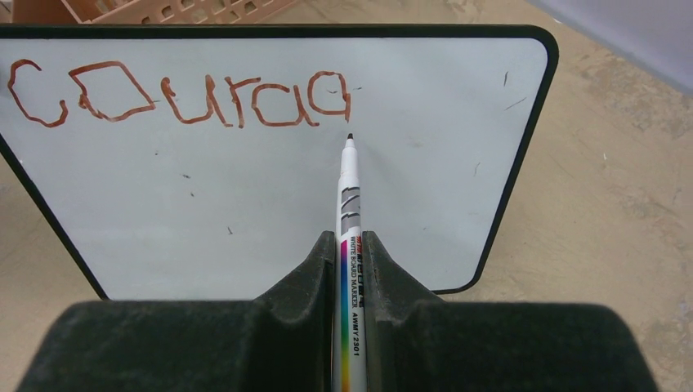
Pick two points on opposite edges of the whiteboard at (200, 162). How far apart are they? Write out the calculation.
True size ~ 29.5 cm
Endpoints: (10, 163), (521, 161)
Apparent size = sqrt((521 - 10)**2 + (163 - 161)**2) = 511 px
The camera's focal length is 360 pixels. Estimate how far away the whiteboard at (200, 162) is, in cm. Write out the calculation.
Distance = focal length * true size / apparent size = 360 * 29.5 / 511 = 20.8 cm
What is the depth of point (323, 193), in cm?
22.5
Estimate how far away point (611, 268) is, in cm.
35.9
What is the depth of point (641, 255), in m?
0.366
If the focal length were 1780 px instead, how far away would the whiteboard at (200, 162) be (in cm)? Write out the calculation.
Distance = focal length * true size / apparent size = 1780 * 29.5 / 511 = 102.8 cm
